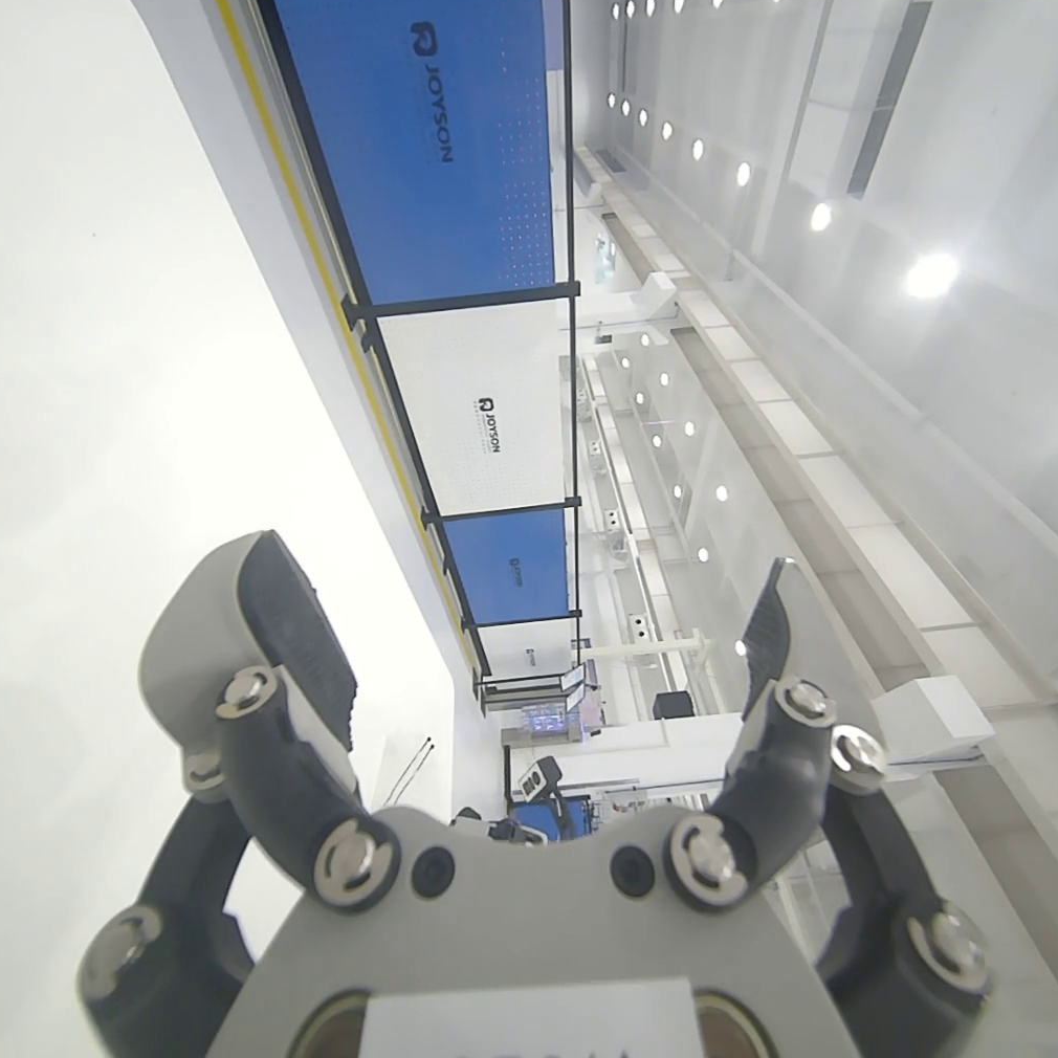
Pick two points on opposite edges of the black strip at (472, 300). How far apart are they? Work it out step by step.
Actual span ≈ 105.4 cm
Opposite edges: (357, 314), (581, 288)
Span in pixels = √((581 − 357)² + (314 − 288)²) = 226 px
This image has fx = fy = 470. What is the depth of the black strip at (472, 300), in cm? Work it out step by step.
Distance from the camera = focal length × actual span / span in pixels = 470 × 105.4 / 226 = 219.2 cm
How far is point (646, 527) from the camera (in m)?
6.895
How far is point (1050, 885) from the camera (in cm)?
300.1
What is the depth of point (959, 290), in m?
3.661
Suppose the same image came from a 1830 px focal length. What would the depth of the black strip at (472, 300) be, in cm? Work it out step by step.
Distance from the camera = focal length × actual span / span in pixels = 1830 × 105.4 / 226 = 853.5 cm
